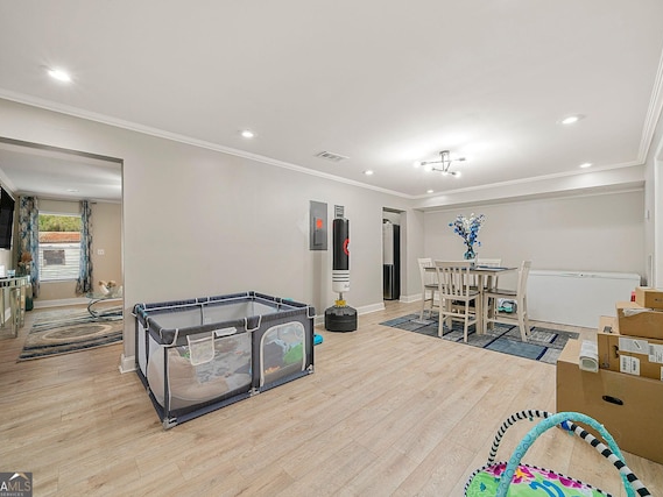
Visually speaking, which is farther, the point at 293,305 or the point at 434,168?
the point at 434,168

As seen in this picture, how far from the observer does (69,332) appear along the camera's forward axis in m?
4.19

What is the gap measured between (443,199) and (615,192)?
2.69 m

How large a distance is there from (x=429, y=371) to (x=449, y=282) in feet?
5.32

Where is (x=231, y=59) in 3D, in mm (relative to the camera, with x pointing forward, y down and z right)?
(1967, -1292, -687)

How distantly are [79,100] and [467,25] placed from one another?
304cm

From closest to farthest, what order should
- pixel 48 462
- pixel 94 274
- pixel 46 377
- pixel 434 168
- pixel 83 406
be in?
pixel 48 462
pixel 83 406
pixel 46 377
pixel 434 168
pixel 94 274

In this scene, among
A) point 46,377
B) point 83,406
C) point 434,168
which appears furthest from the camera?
point 434,168

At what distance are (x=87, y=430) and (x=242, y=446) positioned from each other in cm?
110

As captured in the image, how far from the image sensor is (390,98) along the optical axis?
2.43 meters

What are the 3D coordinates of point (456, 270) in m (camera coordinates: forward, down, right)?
(3.98, 0.31, 1.72)

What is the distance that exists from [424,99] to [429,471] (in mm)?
2647

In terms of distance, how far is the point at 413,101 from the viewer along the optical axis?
8.13 ft

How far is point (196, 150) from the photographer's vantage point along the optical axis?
11.0 feet

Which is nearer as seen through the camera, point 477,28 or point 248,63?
point 477,28

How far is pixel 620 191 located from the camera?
4.68 metres

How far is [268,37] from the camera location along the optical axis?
5.77 ft

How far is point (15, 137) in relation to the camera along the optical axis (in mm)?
2357

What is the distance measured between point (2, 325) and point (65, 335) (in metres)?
1.44

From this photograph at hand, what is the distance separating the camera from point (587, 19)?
159 centimetres

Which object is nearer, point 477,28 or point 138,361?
point 477,28

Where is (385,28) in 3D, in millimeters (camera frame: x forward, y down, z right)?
(1670, -1278, 310)

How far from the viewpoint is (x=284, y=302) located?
124 inches
